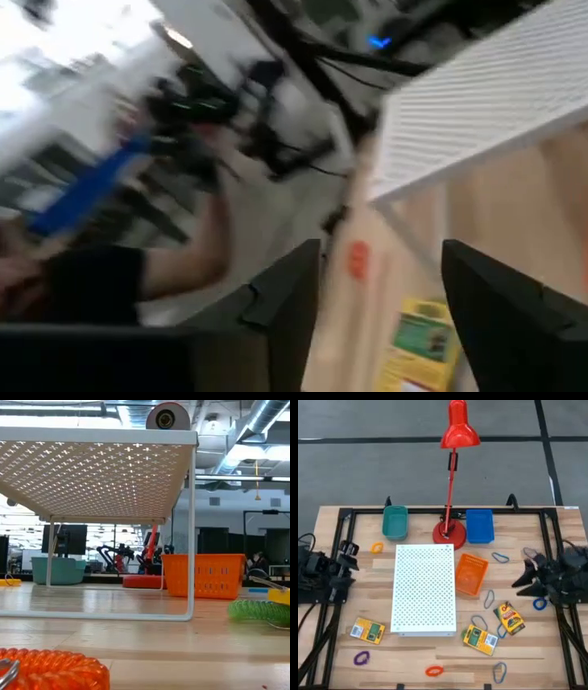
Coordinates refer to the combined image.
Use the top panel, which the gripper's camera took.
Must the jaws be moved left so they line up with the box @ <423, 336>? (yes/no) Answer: no
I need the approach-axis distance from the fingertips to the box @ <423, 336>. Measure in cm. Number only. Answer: 18.4
